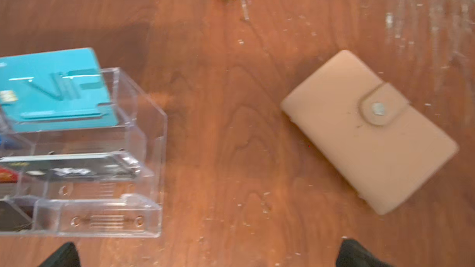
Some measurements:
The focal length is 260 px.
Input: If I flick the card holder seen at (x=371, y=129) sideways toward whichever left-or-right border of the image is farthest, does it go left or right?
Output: left
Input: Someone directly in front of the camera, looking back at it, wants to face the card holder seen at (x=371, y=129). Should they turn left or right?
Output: left
